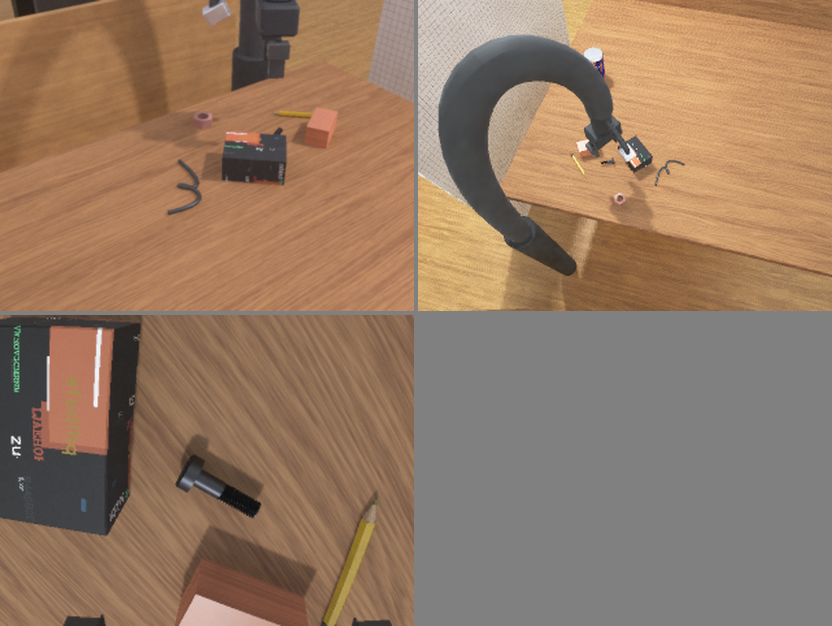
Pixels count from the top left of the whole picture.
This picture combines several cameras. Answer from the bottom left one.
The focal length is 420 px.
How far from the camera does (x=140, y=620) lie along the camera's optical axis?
0.899 ft

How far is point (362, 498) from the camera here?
223mm

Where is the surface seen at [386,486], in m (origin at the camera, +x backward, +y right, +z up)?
(-0.219, 0.099, -0.007)

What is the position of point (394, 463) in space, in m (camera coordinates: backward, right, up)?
(-0.213, 0.100, 0.006)

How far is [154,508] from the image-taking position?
0.781ft

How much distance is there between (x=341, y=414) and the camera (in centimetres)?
20.6

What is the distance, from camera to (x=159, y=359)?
20.5 cm

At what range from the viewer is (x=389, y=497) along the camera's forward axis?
221mm

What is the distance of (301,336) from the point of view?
0.194 meters

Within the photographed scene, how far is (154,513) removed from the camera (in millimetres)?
239
